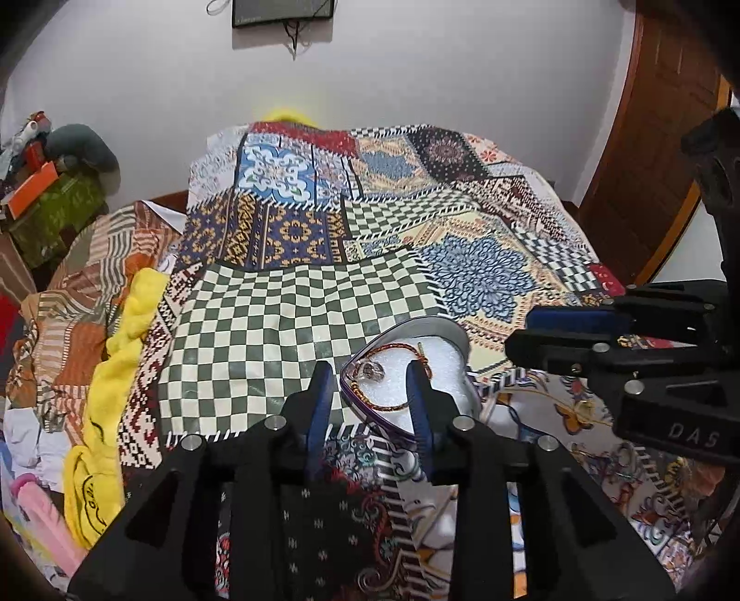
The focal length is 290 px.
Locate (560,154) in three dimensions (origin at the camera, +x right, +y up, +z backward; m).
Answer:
(1.252, 0.949, -1.396)

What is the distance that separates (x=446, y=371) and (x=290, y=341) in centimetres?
12.8

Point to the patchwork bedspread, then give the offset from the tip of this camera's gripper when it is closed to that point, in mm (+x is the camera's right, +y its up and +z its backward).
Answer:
(296, 323), offset (-65, 12, -113)

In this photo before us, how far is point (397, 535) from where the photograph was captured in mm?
134

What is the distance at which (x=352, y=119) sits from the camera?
1099 mm

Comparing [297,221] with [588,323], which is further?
[297,221]

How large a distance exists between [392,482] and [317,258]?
25.7cm

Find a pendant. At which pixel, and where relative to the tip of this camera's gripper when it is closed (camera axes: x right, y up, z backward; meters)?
[580,408], offset (0.163, -0.052, -0.035)

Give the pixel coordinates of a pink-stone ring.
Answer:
(372, 371)

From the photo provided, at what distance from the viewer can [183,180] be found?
106.8 cm

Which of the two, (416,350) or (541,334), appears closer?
(541,334)

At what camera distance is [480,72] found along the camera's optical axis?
0.98 metres

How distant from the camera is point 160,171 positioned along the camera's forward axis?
985 millimetres

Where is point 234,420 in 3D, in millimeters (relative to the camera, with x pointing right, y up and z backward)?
(-103, -93, -183)

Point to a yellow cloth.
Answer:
(124, 342)

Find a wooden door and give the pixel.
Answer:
(656, 139)

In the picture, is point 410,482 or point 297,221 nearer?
point 410,482

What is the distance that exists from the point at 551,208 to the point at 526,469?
2.013 ft

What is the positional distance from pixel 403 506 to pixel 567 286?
0.30m

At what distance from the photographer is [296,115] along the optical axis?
1025 millimetres

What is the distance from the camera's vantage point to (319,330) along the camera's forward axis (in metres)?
0.24

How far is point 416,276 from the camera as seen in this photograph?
0.933 feet
